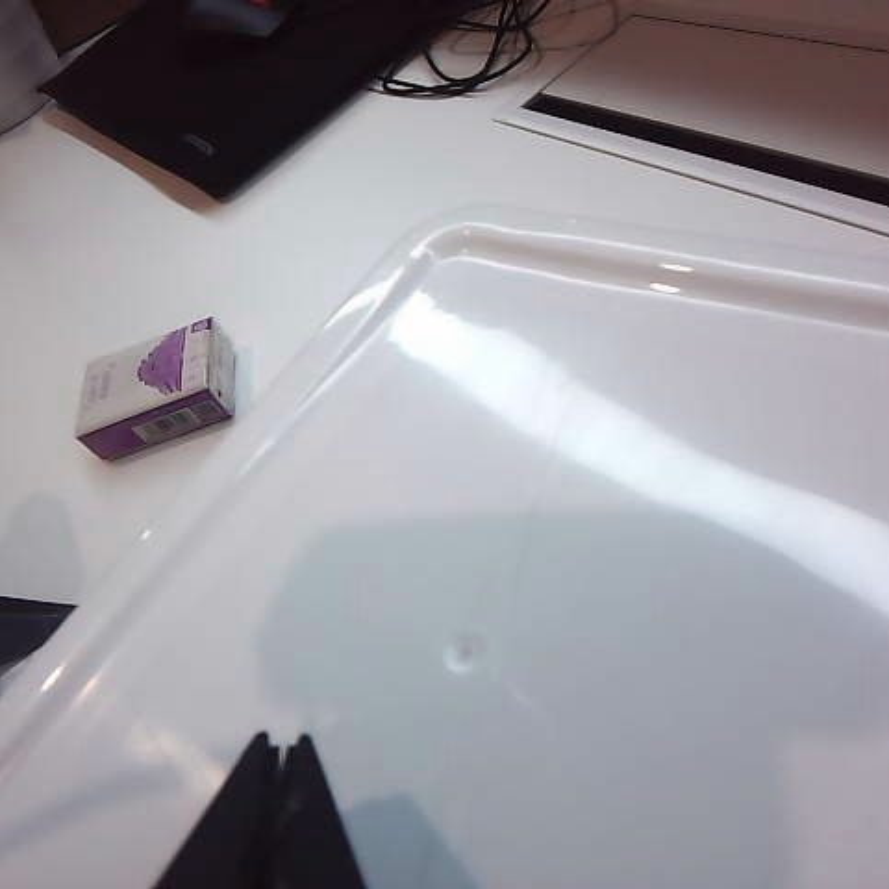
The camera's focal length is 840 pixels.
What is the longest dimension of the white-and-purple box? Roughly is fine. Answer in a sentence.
End to end, the white-and-purple box spans about 8 centimeters.

